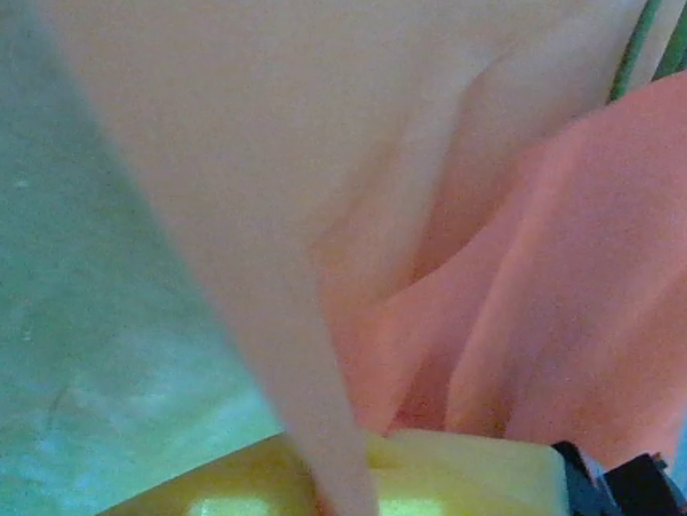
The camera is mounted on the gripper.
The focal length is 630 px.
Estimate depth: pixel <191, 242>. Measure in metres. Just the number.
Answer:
0.113
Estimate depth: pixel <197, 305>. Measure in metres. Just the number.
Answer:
0.115
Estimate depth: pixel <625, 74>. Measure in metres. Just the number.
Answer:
0.257
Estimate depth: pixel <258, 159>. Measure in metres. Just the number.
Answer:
0.121
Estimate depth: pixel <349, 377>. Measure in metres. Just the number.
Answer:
0.153
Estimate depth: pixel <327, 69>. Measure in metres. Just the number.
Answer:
0.130
